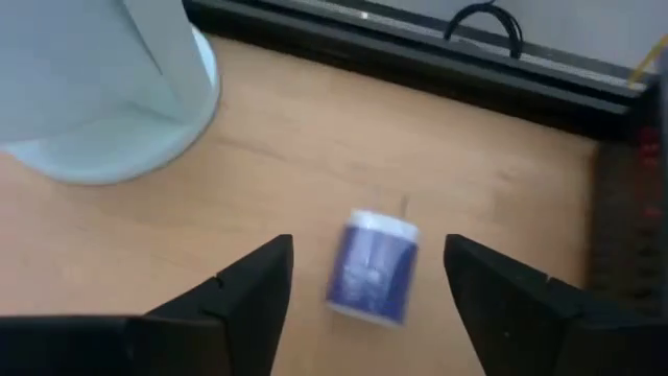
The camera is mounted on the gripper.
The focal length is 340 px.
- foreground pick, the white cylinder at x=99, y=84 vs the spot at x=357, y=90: The white cylinder at x=99, y=84.
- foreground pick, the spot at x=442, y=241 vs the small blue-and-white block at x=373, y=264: The small blue-and-white block at x=373, y=264.
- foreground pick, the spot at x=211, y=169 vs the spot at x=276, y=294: The spot at x=276, y=294.
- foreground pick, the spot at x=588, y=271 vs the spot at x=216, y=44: The spot at x=588, y=271.
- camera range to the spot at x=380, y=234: 123 mm.
